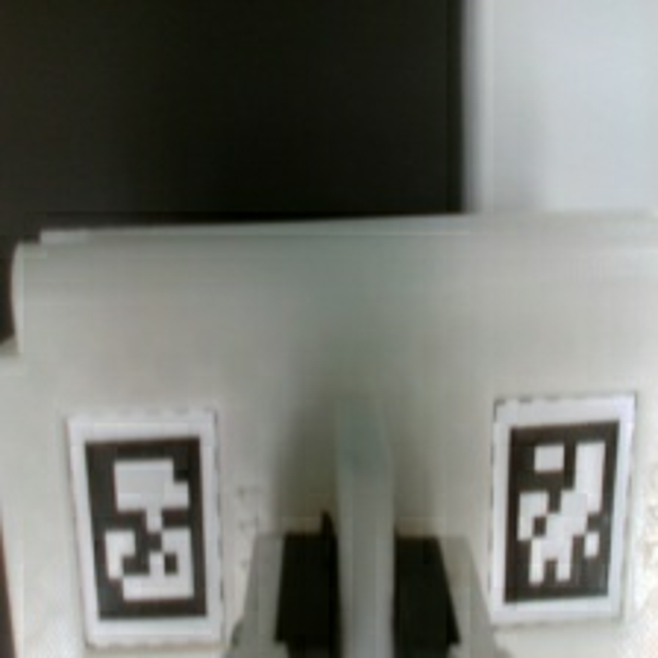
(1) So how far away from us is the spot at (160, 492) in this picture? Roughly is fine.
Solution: 8 cm.
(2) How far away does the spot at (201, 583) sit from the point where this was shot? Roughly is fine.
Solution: 8 cm.
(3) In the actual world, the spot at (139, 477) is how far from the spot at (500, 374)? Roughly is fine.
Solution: 6 cm.
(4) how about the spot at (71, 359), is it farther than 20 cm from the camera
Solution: Nope.
